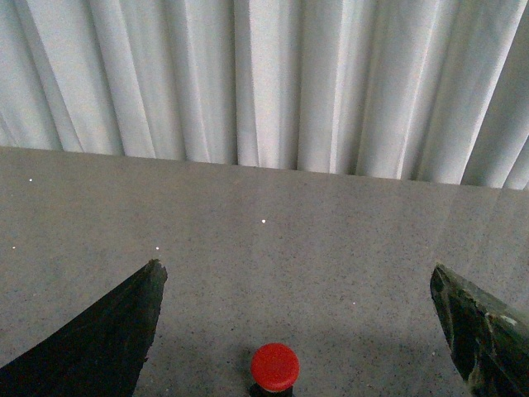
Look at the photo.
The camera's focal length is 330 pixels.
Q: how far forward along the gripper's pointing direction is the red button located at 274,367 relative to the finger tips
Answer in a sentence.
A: The approach depth from the fingertips to the red button located at 274,367 is about 0.077 meters.
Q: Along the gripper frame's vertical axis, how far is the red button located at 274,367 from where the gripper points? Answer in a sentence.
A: In gripper coordinates, the vertical correction needed to align with the red button located at 274,367 is 0.164 meters down.
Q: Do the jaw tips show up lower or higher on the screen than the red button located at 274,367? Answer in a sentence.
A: In the camera image, the jaw tips appear higher than the red button located at 274,367.
